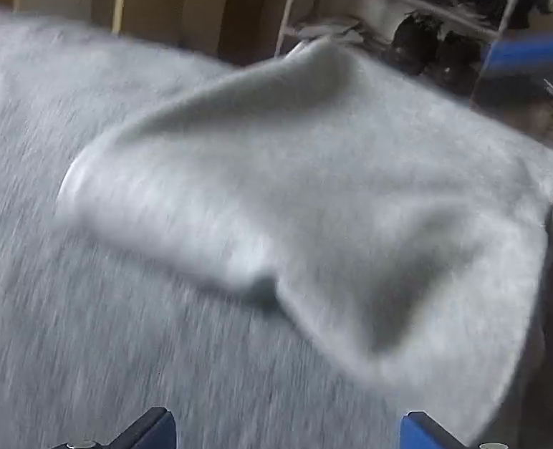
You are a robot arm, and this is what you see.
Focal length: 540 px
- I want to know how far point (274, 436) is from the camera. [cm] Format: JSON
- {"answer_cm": 16.4}
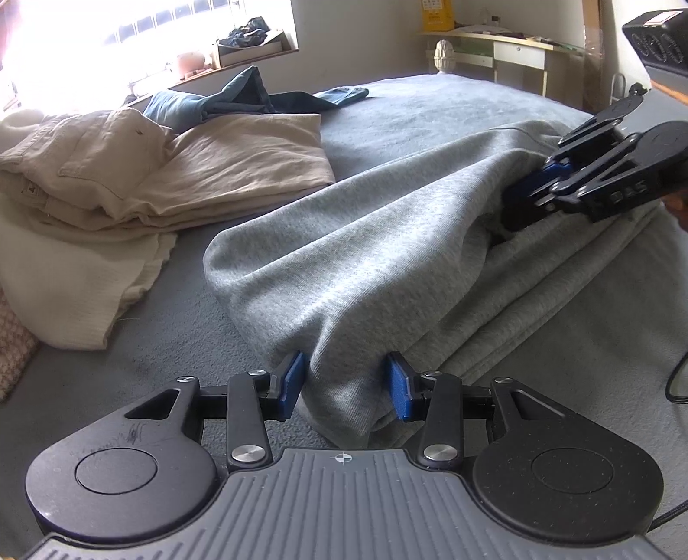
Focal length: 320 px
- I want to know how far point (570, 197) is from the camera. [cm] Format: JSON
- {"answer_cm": 15.1}
